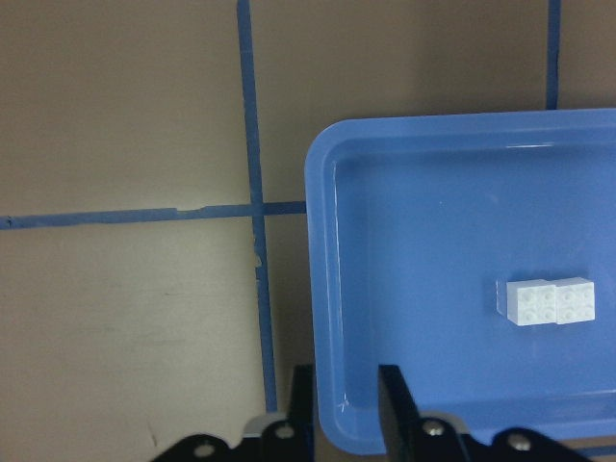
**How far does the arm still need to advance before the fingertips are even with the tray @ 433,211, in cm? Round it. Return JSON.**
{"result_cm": 24}

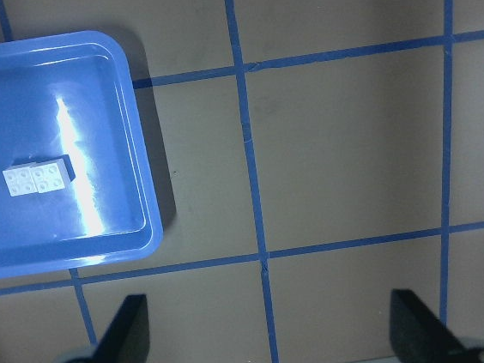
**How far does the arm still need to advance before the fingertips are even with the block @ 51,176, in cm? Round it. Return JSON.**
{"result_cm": 30}

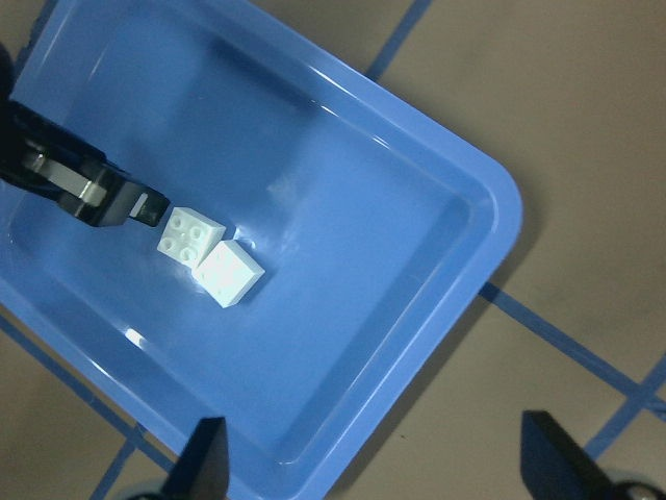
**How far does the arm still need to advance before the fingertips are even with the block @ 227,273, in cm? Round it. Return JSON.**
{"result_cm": 15}

